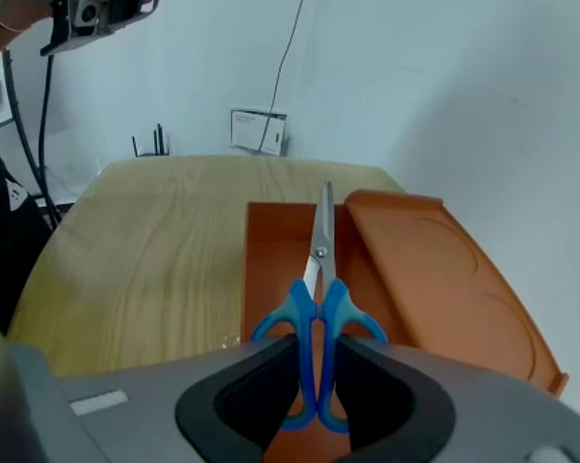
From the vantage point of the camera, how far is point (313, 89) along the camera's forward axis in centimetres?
83.6

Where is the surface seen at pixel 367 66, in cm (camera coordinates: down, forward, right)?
(-50.0, 48.3, 21.5)

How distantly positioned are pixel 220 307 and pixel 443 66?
52.6 centimetres

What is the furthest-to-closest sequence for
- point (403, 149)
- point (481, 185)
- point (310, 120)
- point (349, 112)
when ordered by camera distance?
1. point (310, 120)
2. point (349, 112)
3. point (403, 149)
4. point (481, 185)

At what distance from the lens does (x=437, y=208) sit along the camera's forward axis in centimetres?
21.9

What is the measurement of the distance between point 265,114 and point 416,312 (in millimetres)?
1124

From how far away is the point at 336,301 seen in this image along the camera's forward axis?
0.11 metres

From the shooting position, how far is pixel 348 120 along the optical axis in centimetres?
60.4

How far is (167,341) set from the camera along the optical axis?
0.14 metres

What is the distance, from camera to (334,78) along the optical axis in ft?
2.18

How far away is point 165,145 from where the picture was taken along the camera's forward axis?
42.07 inches

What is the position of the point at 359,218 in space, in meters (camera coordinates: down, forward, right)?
(-0.014, 0.191, 0.068)

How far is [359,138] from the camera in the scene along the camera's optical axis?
1.835 ft

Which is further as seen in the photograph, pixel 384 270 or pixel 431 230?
pixel 431 230

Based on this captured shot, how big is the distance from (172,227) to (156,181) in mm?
124

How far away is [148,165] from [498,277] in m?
0.55

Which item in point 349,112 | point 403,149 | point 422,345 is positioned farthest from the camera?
point 349,112

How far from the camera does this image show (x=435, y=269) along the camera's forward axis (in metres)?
0.15

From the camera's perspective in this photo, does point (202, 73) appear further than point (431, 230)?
Yes

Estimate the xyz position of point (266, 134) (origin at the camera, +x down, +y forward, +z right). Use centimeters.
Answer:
(-51.7, 103.7, -13.3)

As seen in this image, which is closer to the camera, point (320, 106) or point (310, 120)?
point (320, 106)

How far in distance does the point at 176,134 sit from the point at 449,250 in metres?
1.32

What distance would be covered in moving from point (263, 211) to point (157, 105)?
1.19 metres
